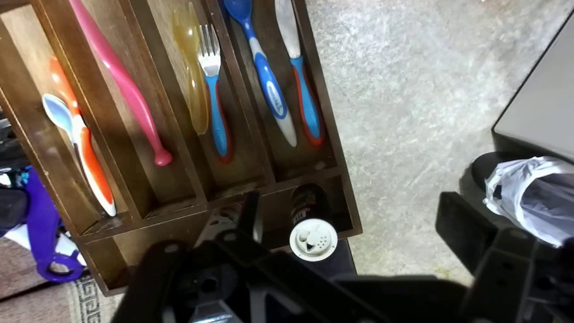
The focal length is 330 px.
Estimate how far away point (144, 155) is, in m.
0.36
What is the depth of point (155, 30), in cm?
29.6
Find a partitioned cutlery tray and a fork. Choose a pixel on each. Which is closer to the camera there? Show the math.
Partitioned cutlery tray: pixel (168, 196), depth ≈ 37.1 cm
Fork: pixel (208, 52), depth ≈ 29.4 cm
Compare the depths: 29.4 < 37.1
Answer: fork
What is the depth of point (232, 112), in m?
0.33
